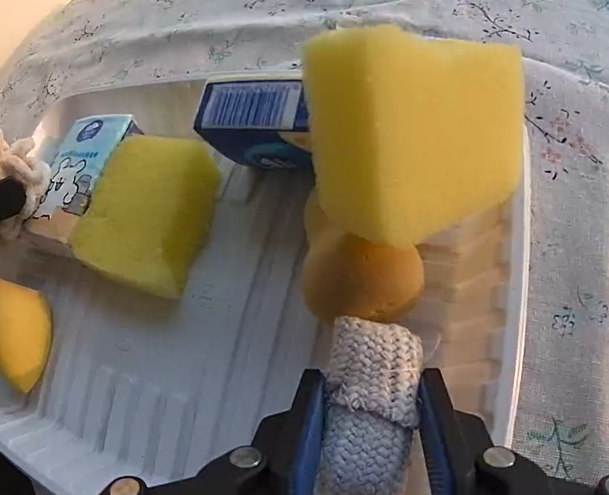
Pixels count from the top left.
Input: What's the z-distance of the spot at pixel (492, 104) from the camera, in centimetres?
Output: Around 9.7 centimetres
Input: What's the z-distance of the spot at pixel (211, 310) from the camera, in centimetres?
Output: Around 16.4 centimetres
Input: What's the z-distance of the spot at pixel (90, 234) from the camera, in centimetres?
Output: Around 16.6 centimetres
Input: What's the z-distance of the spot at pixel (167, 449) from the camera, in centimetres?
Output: Around 14.3 centimetres
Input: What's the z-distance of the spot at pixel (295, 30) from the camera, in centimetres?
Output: Around 23.0 centimetres
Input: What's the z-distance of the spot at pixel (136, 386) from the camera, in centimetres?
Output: Around 15.8 centimetres
